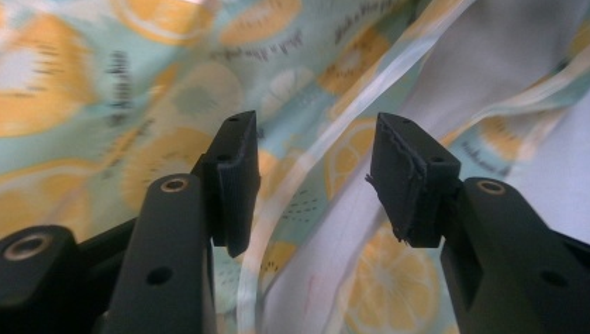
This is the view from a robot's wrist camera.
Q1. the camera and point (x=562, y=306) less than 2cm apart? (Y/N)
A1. N

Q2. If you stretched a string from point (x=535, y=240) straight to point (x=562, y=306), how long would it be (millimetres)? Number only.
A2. 16

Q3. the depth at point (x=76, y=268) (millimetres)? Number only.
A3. 62

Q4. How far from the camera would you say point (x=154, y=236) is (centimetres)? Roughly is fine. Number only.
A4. 6

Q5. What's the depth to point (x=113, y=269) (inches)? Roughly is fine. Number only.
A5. 3

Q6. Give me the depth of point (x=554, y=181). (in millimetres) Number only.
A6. 153

